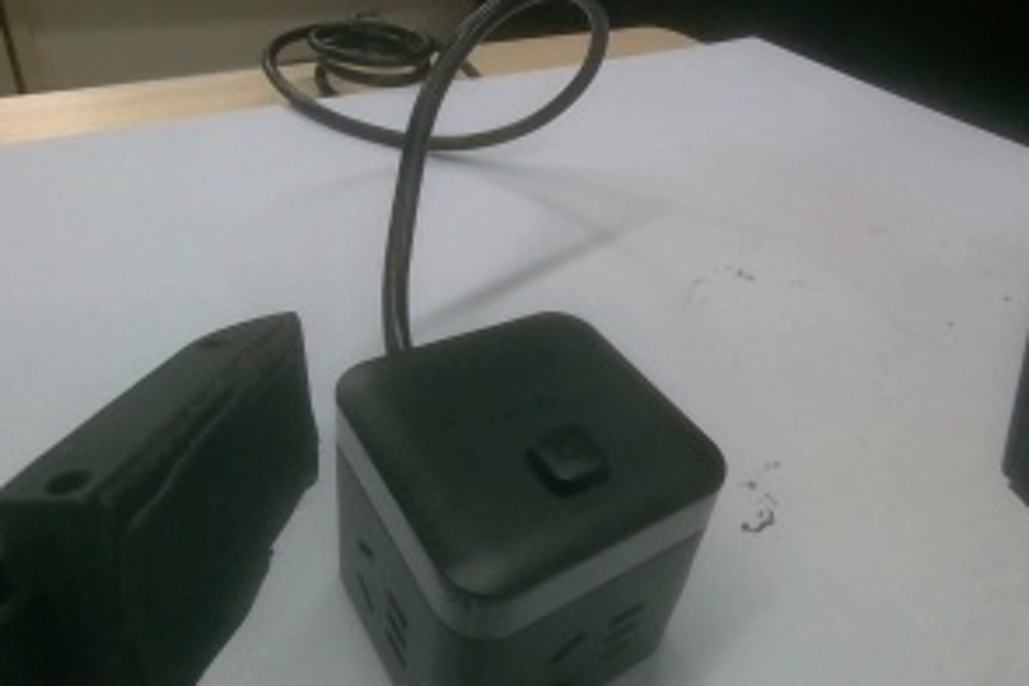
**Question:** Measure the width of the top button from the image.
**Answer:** 0.012 metres

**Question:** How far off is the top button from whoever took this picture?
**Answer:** 0.134 metres

